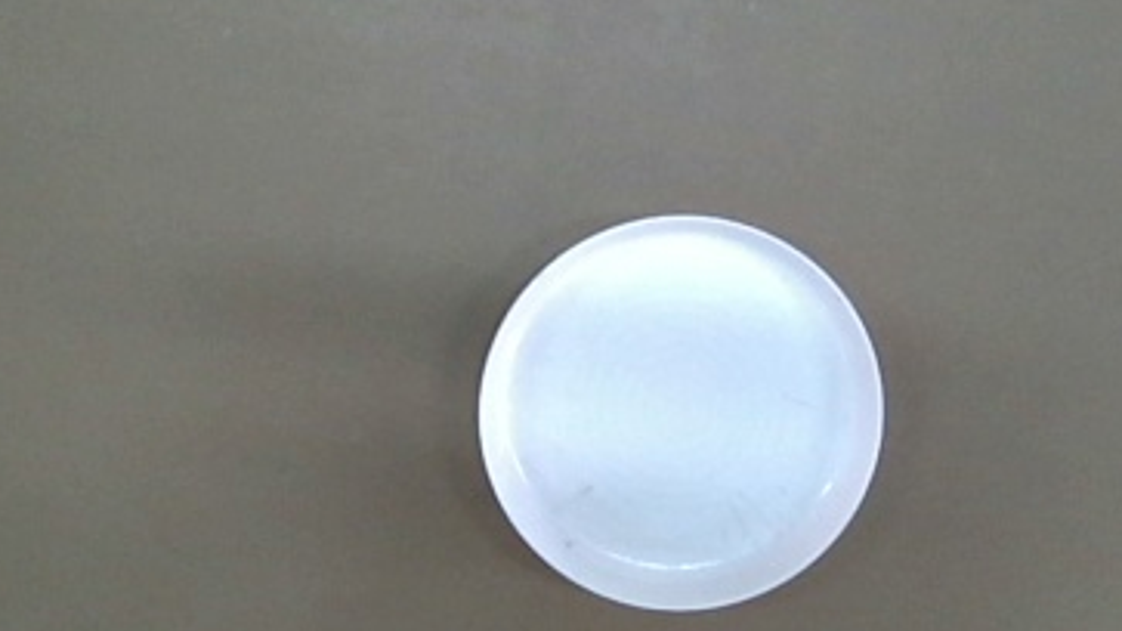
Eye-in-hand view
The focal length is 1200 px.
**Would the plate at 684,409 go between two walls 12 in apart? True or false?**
true

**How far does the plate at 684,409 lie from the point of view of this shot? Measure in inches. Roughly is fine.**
roughly 22 in

